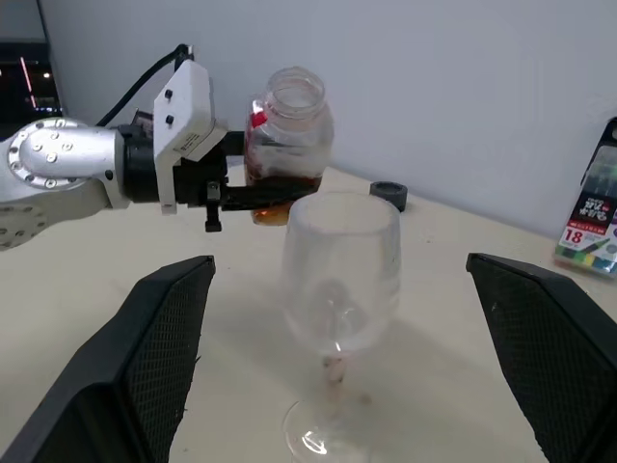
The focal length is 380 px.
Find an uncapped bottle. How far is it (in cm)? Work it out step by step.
Location: (287, 146)
Endpoints: (285, 180), (296, 67)
Size in the image = √((296 − 285)² + (180 − 67)²) = 114 px
Actual size ≈ 7.8 cm
Distance from the camera = focal length × actual size ÷ size in the image = 380 × 7.8 ÷ 114 = 26.0 cm
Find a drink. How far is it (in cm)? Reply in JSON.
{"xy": [273, 214], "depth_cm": 29.6}
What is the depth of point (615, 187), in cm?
45.8
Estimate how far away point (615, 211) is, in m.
0.45
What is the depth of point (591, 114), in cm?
50.0
